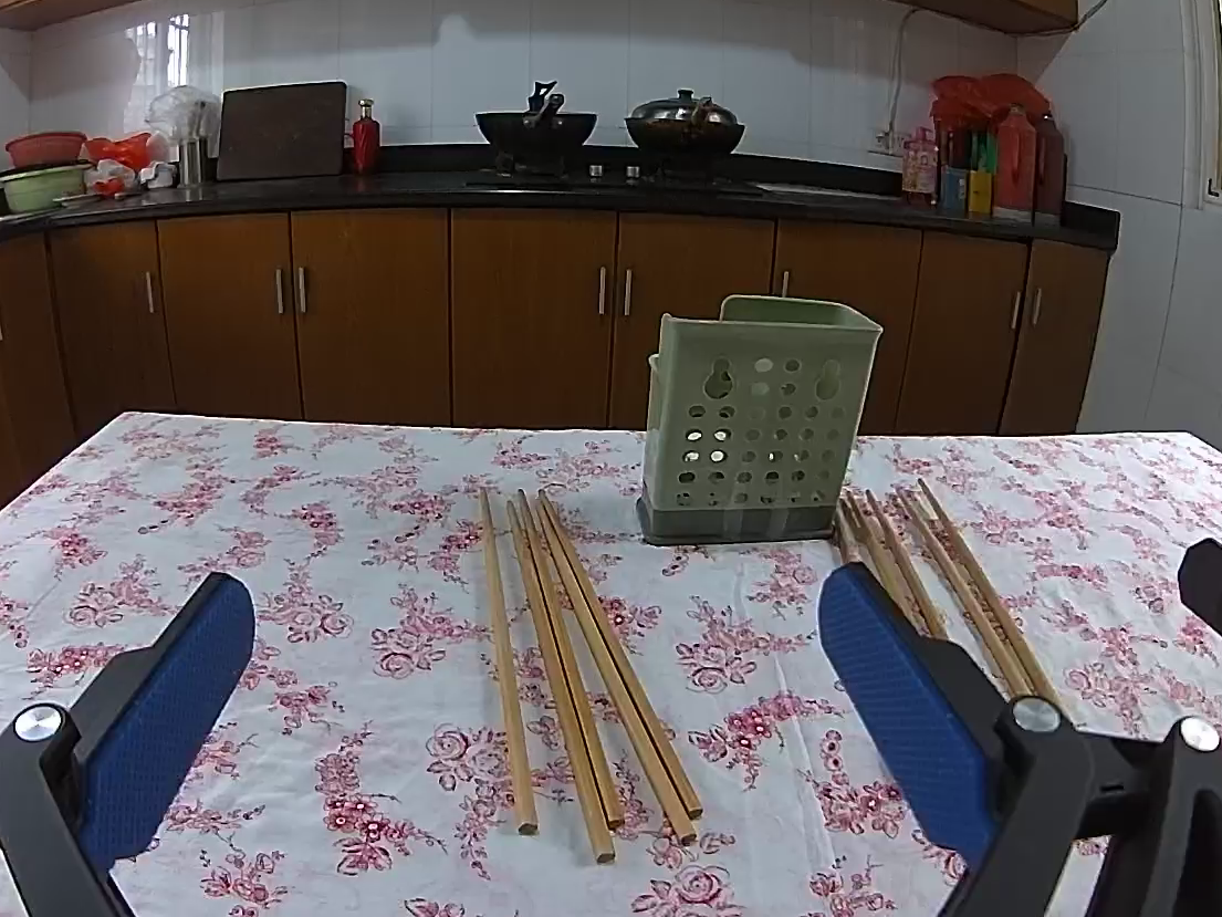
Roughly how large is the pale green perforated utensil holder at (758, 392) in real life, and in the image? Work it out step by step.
Real size ~ 14.9 cm
Opposite edges: (749, 541), (770, 297)
Size in the image = sqrt((770 - 749)**2 + (541 - 297)**2) = 245 px
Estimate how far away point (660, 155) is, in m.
1.642
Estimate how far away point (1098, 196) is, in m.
1.475
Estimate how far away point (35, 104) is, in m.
1.816
